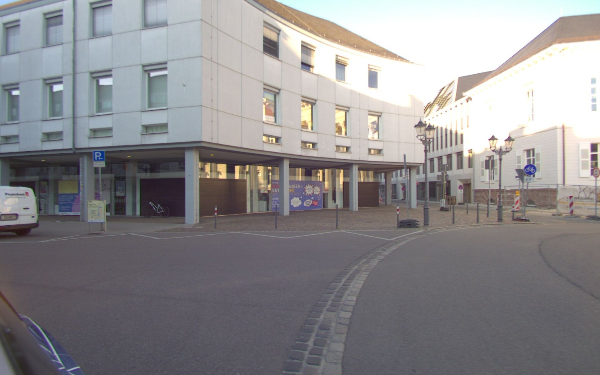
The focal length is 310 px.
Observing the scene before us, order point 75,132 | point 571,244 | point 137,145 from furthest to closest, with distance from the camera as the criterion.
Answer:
1. point 75,132
2. point 137,145
3. point 571,244

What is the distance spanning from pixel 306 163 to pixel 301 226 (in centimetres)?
816

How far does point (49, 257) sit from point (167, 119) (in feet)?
28.3

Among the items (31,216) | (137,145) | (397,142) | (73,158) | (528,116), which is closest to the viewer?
(31,216)

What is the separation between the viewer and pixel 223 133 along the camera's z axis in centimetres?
1500

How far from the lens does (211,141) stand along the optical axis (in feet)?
47.1

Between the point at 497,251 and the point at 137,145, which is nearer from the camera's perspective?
the point at 497,251

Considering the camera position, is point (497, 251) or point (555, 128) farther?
point (555, 128)

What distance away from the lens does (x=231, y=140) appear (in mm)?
15452

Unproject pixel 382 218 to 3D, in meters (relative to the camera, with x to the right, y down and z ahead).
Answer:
(5.20, 1.86, 18.58)

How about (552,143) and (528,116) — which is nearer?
(552,143)

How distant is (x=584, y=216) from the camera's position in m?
18.3

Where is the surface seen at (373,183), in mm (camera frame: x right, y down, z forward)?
(7024, -279, 27834)

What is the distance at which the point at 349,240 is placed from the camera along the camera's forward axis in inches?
379

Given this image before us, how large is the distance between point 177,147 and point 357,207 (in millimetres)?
13928

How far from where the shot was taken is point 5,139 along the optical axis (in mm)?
17669

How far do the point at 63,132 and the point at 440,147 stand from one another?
147ft

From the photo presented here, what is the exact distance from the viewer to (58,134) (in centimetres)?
1671

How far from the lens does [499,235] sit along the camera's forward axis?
10.8 m

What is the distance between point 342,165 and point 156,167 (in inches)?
540

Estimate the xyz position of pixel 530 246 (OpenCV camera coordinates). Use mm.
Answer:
(6075, 1509, 8063)

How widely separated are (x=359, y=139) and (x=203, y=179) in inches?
453

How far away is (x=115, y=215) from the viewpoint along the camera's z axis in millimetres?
20232
